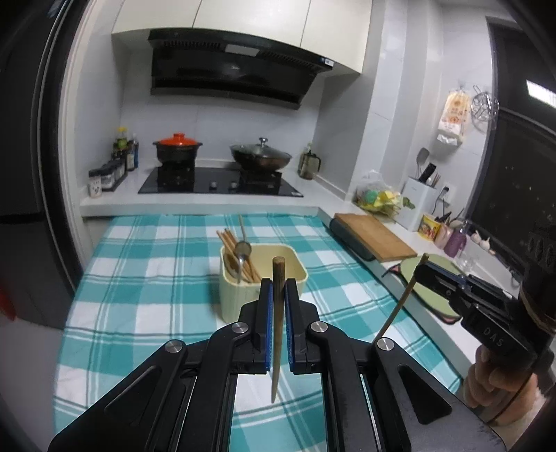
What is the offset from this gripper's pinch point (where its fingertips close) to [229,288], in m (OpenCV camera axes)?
(-0.082, 0.067, 0.228)

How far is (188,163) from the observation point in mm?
929

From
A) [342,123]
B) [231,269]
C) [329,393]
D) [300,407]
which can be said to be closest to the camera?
[329,393]

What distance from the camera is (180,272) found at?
50.7 cm

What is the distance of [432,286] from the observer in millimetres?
143

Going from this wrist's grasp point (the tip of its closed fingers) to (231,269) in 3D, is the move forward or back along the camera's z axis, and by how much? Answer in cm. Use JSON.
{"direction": "forward", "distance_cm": 30.2}

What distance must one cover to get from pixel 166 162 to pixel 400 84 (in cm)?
128.1

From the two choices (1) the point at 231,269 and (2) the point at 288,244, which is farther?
(2) the point at 288,244

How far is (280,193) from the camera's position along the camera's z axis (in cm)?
99.3

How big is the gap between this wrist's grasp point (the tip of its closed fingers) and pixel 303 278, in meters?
0.297

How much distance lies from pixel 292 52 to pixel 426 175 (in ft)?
2.823

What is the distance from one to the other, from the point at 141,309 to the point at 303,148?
133.9 cm

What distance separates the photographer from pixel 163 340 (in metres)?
0.332

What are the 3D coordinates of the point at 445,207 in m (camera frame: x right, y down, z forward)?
(0.850, -0.113, 0.830)

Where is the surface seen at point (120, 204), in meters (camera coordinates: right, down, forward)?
(-0.573, -0.094, 0.634)

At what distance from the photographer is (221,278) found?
1.230 feet

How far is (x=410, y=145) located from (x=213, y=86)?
106.5 centimetres

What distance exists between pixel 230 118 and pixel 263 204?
0.670 m

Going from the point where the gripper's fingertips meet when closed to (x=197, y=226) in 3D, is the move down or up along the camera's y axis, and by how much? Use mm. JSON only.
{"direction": "up", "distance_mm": 47}

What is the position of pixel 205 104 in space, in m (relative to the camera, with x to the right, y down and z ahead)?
(-0.407, -0.729, 1.040)

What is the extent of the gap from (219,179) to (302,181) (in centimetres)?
52.0

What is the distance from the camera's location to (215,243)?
2.129 ft

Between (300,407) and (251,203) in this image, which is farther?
(251,203)

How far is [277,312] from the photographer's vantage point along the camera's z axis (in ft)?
0.397

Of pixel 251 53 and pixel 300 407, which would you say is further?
pixel 251 53

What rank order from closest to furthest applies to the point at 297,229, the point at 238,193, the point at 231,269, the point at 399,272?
1. the point at 231,269
2. the point at 399,272
3. the point at 297,229
4. the point at 238,193

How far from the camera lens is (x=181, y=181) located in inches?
35.05
